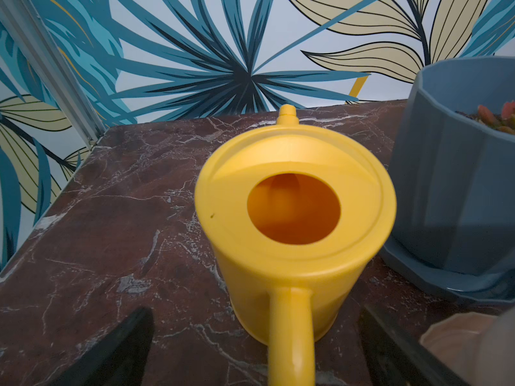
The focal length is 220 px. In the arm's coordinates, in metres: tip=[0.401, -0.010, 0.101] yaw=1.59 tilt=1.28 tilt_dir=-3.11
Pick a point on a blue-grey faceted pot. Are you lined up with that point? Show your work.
Blue-grey faceted pot: pixel (478, 180)
Spot straight below the gripper: (260, 361)
Error right in the picture ≈ 0.124 m
Error up in the picture ≈ 0.056 m
Picture right, in the arm's axes = (cos(yaw), sin(yaw)) = (cos(1.59), sin(1.59)) = (-0.019, 1.000)
Picture up, in the arm's axes = (-sin(yaw), cos(yaw)) = (-1.000, -0.019)
Move = error right · picture right + error up · picture up = 0.124 · (-0.019, 1.000) + 0.056 · (-1.000, -0.019) = (-0.058, 0.123) m
Goal = tip + move = (0.401, -0.010) + (-0.058, 0.123) = (0.343, 0.113) m
Distance to move = √((-0.058)² + 0.123²) = 0.136 m
Lined up (within 0.02 m)? 0.136 ≥ 0.02, so no
